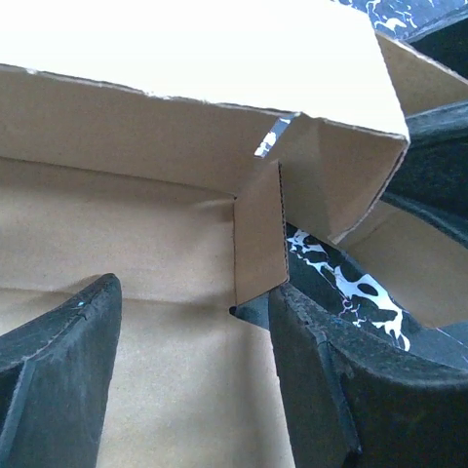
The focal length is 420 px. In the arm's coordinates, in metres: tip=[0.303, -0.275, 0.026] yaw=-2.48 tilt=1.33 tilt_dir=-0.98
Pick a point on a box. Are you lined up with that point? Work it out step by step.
Box: at (24, 160)
Where the gripper would land if it went straight down: (189, 291)
Offset right in the picture ≈ -0.062 m
Offset up in the picture ≈ 0.041 m
Picture right, in the arm's axes = (cos(yaw), sin(yaw)) = (cos(-2.48), sin(-2.48)) = (-0.789, -0.614)
Picture up, in the arm's axes = (-sin(yaw), cos(yaw)) = (0.614, -0.789)
Move = offset right * picture right + offset up * picture up = -0.062 * (-0.789, -0.614) + 0.041 * (0.614, -0.789) = (0.074, 0.006) m
New position = tip + move = (0.303, -0.275) + (0.074, 0.006) = (0.377, -0.269) m
Distance to move = sqrt(0.074^2 + 0.006^2) = 0.074 m
Lined up (within 0.02 m)? 0.074 >= 0.02, so no
